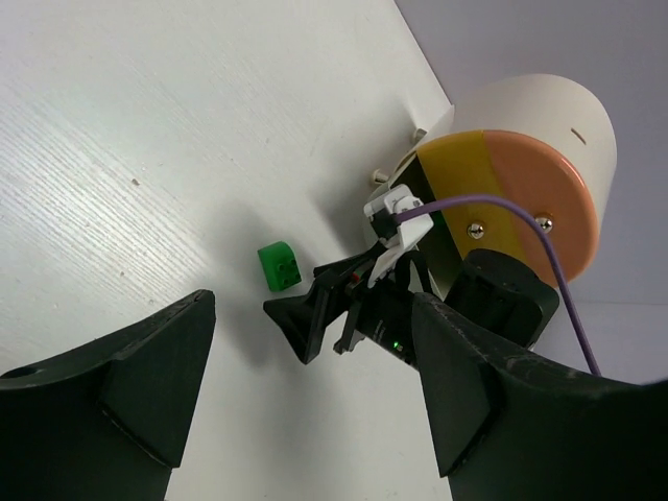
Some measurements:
### The point at (x=484, y=222) or the point at (x=149, y=104), farther from camera?
Farther: the point at (x=484, y=222)

### Guess how far the point at (x=535, y=321) is from the lens. Report lengths in metres.
Looks like 0.275 m.

### What is the depth value of the point at (x=102, y=292) (metres)?
Roughly 0.333 m.

### Work out how far the point at (x=296, y=175) is from the camera's viewpoint. Report lengths in metres.
About 0.476 m from the camera.

### distance from camera to the point at (x=193, y=172) (metres)?
0.391 m, roughly.

### Can you tell how far the point at (x=215, y=258) is from the camera (metres)?
Its depth is about 0.402 m.

